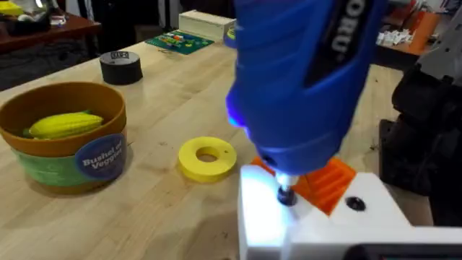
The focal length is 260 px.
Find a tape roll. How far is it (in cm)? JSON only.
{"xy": [121, 66], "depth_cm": 56.4}
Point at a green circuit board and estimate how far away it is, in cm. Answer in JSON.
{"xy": [179, 41], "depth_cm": 85.5}
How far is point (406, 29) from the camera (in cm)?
158.3
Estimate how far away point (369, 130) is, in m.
0.532
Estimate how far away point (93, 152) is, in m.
0.304
